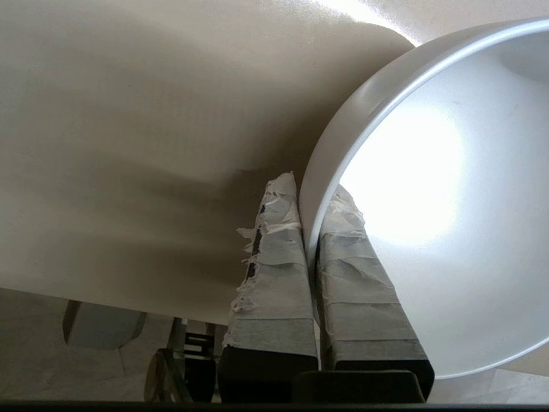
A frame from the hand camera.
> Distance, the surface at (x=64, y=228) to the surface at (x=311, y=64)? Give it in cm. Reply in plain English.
The surface at (x=311, y=64) lies at a distance from the surface at (x=64, y=228) of about 12.0 centimeters.
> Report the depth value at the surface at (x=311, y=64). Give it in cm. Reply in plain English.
In camera coordinates, the surface at (x=311, y=64) has a depth of 14.4 centimeters.
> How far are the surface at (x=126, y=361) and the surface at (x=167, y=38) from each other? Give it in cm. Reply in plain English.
Straight-line distance, the surface at (x=126, y=361) to the surface at (x=167, y=38): 143.4 centimeters.
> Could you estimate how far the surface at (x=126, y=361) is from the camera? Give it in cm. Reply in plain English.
Seen from the camera, the surface at (x=126, y=361) lies at a depth of 132.2 centimeters.
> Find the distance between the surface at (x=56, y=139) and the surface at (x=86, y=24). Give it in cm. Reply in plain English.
distance from the surface at (x=56, y=139) to the surface at (x=86, y=24) is roughly 4.2 centimeters
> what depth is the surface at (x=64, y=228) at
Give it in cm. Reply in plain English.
The z-distance from the camera to the surface at (x=64, y=228) is 15.2 centimeters.
